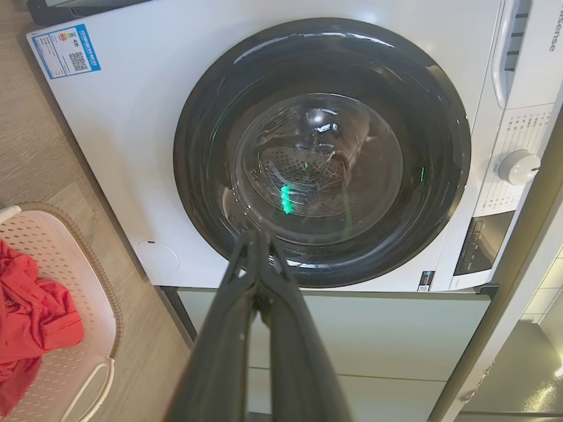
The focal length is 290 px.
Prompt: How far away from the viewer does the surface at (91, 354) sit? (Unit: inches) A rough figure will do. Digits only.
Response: 18

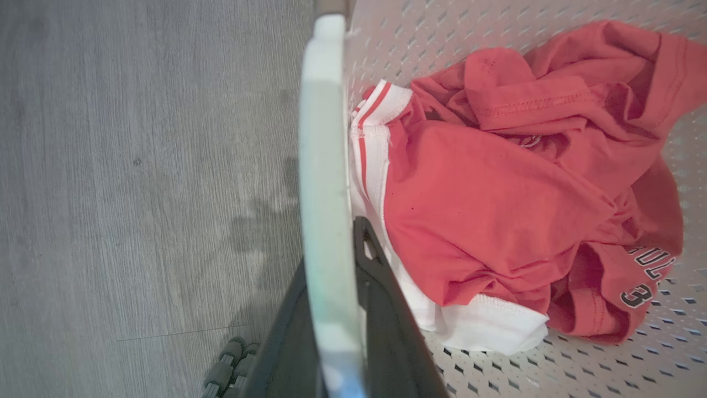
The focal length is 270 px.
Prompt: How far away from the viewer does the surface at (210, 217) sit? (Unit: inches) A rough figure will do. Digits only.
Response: 14

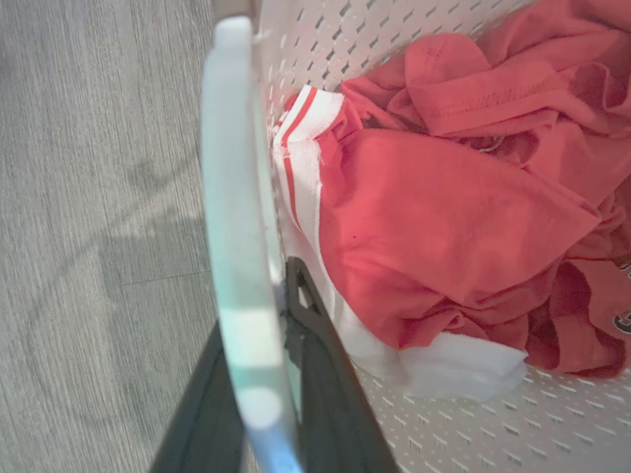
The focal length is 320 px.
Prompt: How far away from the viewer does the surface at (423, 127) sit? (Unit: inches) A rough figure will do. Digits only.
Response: 7

